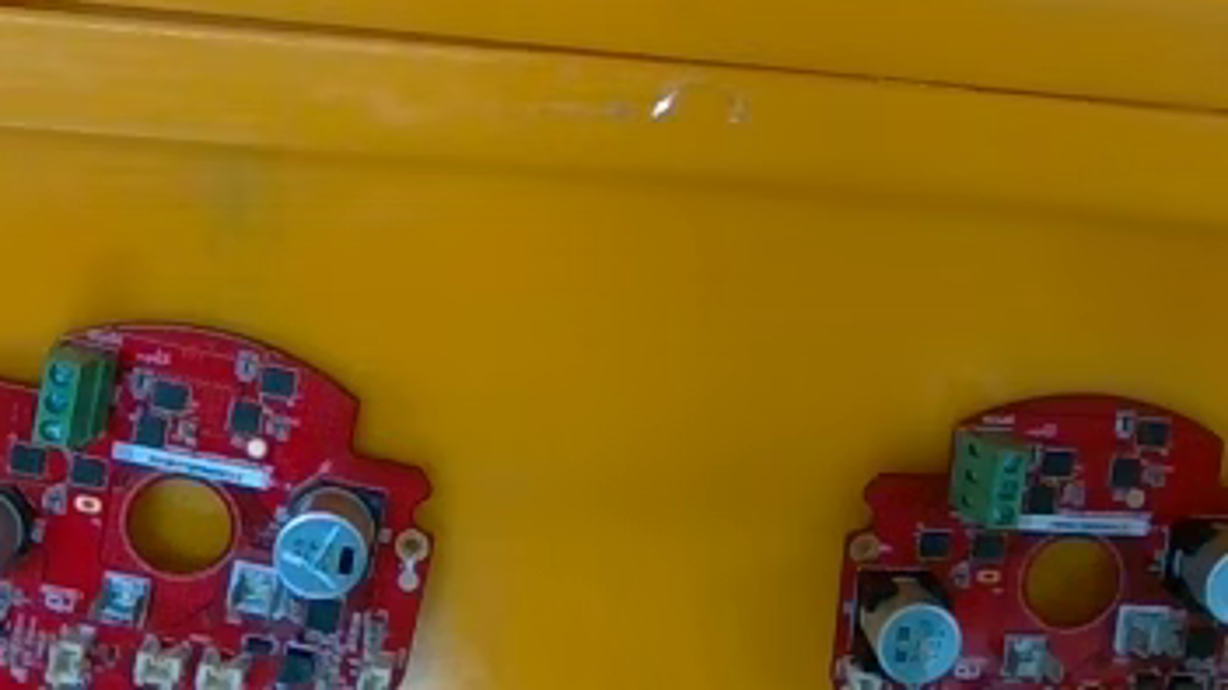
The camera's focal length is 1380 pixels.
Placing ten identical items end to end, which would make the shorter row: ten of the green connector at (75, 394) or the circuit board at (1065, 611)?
the green connector
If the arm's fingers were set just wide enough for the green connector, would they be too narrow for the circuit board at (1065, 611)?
yes
